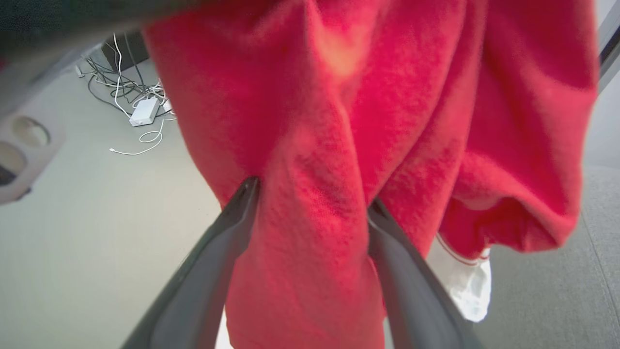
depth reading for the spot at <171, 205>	0.730 metres
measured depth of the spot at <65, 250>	0.631 metres
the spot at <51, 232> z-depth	0.676 metres
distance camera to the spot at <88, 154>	0.922 metres
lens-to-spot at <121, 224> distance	0.687 metres
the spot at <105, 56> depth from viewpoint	1.306 metres
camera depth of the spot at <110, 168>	0.860 metres
